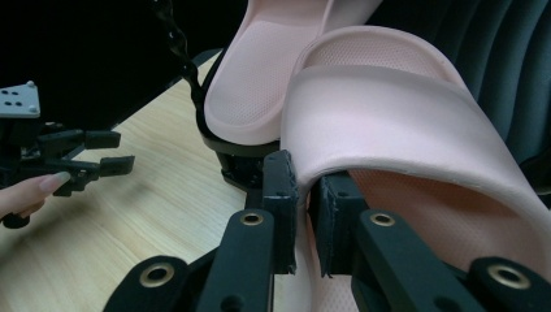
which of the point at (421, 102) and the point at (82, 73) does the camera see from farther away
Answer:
point at (82, 73)
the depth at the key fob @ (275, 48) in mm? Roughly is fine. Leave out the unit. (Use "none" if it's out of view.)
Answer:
none
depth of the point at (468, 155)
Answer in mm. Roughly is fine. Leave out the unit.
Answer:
95
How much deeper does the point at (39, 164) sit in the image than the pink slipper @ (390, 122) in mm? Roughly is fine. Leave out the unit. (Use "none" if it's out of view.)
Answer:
171
